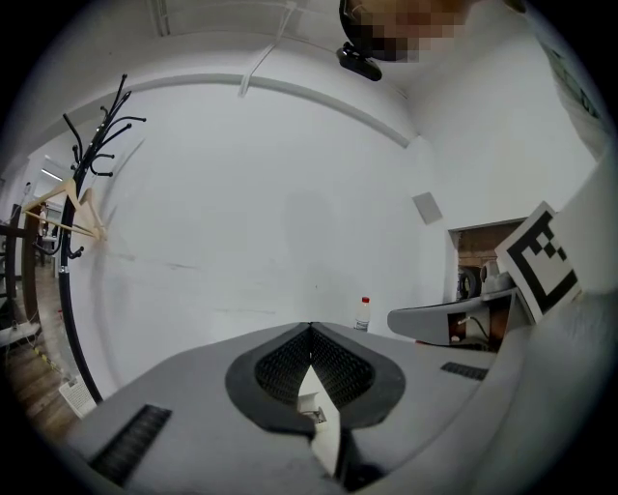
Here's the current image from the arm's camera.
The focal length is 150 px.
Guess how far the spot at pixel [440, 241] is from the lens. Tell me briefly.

The spot at pixel [440, 241] sits 81.8 cm from the camera.

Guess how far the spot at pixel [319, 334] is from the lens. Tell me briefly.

The spot at pixel [319, 334] sits 9.2 cm from the camera.

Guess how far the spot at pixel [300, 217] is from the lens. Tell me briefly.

The spot at pixel [300, 217] sits 64.4 cm from the camera.

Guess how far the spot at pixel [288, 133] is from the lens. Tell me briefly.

The spot at pixel [288, 133] sits 66.0 cm from the camera.

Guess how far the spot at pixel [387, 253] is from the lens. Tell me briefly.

The spot at pixel [387, 253] sits 79.1 cm from the camera.

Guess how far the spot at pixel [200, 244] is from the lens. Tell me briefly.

The spot at pixel [200, 244] sits 50.4 cm from the camera.

